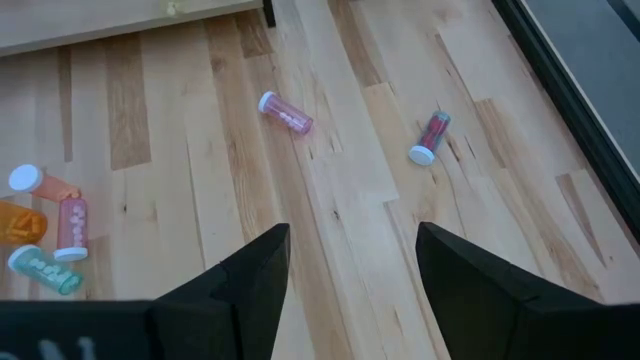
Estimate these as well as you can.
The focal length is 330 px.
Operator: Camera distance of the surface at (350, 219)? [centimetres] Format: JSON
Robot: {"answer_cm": 35.0}
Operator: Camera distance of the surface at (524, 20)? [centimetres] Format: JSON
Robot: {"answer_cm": 42.7}
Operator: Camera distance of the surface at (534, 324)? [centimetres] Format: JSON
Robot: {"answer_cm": 5.3}
